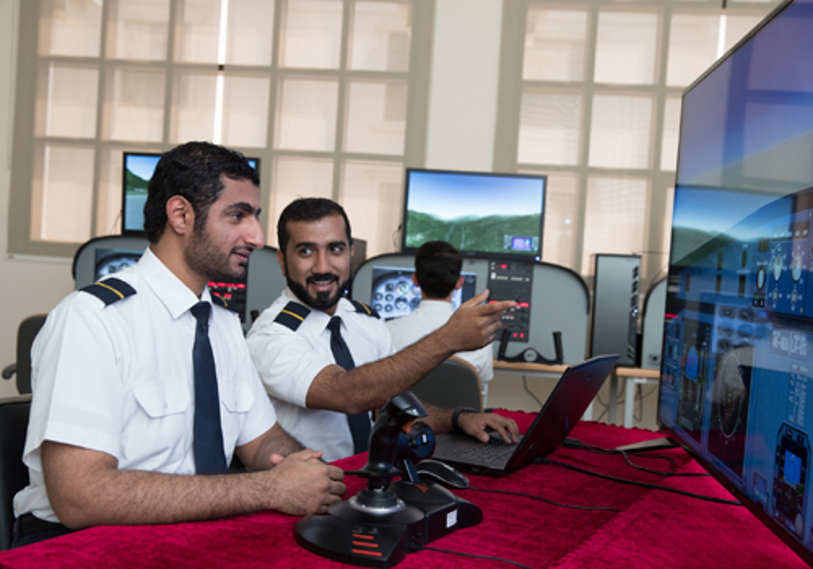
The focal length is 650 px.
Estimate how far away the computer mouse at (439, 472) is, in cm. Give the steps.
Endpoints: (415, 464), (469, 484)
True size ≈ 8.3 cm
Size in pixels = √((469 − 415)² + (484 − 464)²) = 58 px
Distance = focal length × true size ÷ size in pixels = 650 × 8.3 ÷ 58 = 93.0 cm
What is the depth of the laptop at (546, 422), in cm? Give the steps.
Endpoints: (433, 457), (616, 362)
True size ≈ 35.8 cm
Size in pixels = √((616 − 433)² + (457 − 362)²) = 206 px
Distance = focal length × true size ÷ size in pixels = 650 × 35.8 ÷ 206 = 113.0 cm
